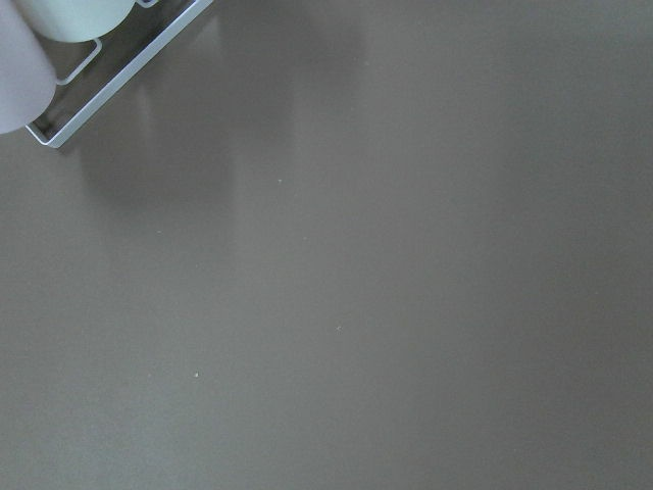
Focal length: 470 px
In the actual world, the point at x=592, y=147 is how far from the point at x=106, y=159?
1. 0.18 meters
2. 0.38 meters
3. 0.09 meters
4. 0.79 meters
Answer:
2.
I'm wondering how far the point at x=596, y=278 is from the point at x=181, y=50.
1. 0.37 meters
2. 0.21 meters
Answer:
1.
Work out how far the point at x=521, y=156 is from the point at x=466, y=258.
1. 0.05 meters
2. 0.09 meters
Answer:
2.
I want to know how far the point at x=466, y=258 is from the camera.
1. 0.22 meters
2. 1.05 meters
3. 0.62 meters
4. 0.37 meters
Answer:
4.
